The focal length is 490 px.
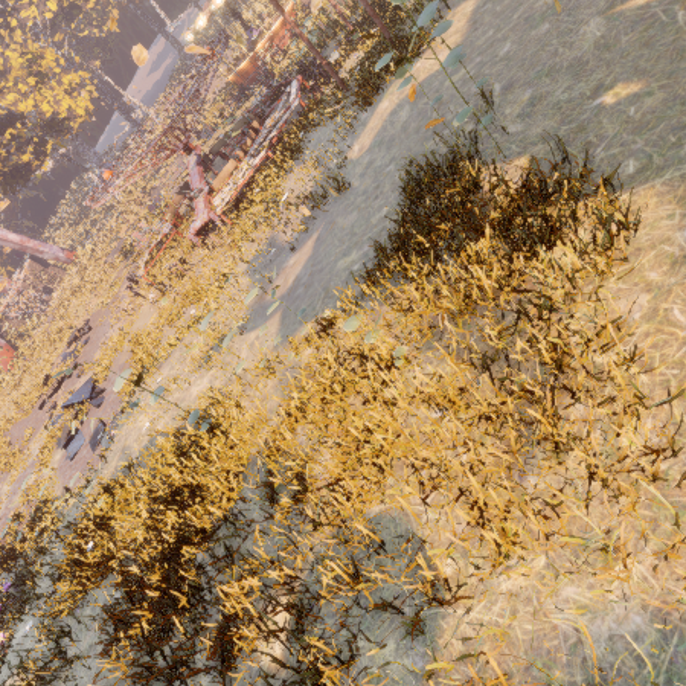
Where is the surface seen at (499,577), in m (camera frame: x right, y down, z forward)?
(1.44, 2.14, 4.23)

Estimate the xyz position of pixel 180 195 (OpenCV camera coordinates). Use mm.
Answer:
(-8459, -7750, 27378)

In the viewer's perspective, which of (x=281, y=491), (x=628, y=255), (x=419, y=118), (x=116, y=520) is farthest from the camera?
(x=419, y=118)

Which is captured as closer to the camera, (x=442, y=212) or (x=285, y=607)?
(x=285, y=607)

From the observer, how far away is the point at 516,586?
4085 mm

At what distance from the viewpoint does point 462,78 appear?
34.9ft

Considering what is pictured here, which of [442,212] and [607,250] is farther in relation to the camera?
[442,212]

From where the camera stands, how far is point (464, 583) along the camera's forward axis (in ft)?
13.8

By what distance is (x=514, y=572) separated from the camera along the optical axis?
156 inches

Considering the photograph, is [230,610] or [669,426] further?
[230,610]

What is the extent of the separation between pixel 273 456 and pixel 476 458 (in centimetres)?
364

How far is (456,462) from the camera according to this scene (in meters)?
4.78

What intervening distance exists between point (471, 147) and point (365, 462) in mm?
5947

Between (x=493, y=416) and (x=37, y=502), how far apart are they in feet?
63.5

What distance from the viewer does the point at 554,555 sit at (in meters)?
3.97

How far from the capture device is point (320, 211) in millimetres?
13501

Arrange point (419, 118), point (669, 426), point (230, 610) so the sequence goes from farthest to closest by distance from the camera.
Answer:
1. point (419, 118)
2. point (230, 610)
3. point (669, 426)

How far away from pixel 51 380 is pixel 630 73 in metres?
32.6

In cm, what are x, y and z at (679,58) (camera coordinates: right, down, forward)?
(432, -364, 604)

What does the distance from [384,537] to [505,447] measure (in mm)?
1815

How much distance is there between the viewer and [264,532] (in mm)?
6682

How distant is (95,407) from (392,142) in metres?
16.4

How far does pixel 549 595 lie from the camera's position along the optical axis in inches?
151
